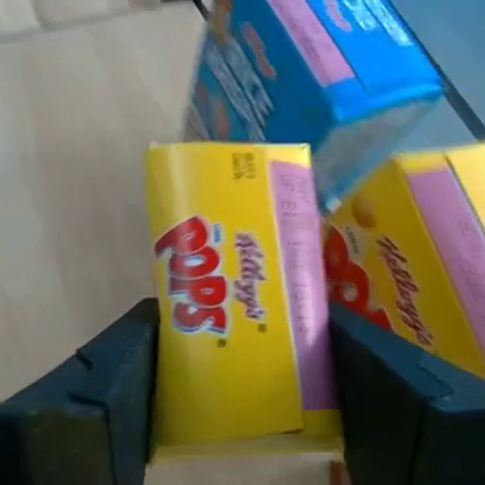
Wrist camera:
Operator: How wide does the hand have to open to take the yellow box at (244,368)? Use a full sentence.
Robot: The yellow box at (244,368) measures 3.6 cm across.
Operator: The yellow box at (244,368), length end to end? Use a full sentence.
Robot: Based on the photo, the length of the yellow box at (244,368) is estimated at 6.6 cm.
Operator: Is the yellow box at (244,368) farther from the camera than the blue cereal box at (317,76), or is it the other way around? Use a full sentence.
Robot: Given the yellow box at (244,368) and the blue cereal box at (317,76), the farther one from the lens is the blue cereal box.
